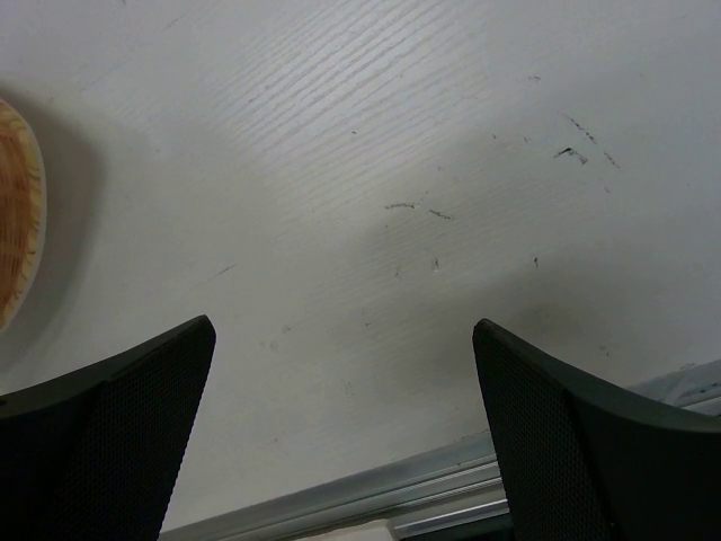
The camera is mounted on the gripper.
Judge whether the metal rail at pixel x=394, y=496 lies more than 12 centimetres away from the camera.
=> Yes.
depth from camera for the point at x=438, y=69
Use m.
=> 0.211 metres.
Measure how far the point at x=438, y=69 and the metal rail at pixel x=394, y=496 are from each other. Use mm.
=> 256 millimetres.
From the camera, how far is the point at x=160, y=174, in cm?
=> 26.0 centimetres.
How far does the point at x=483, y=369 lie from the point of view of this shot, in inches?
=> 5.4 inches.
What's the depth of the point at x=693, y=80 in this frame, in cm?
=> 18.9 centimetres.
